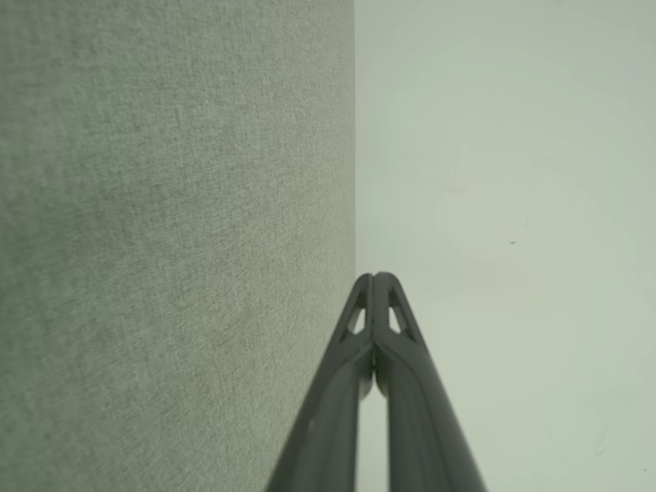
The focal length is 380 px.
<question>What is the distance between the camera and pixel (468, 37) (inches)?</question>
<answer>Approx. 15.2 in</answer>
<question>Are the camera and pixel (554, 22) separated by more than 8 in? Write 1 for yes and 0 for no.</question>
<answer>1</answer>
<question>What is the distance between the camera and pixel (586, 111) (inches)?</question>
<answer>Approx. 14.3 in</answer>
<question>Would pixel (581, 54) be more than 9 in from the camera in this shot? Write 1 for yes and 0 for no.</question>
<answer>1</answer>
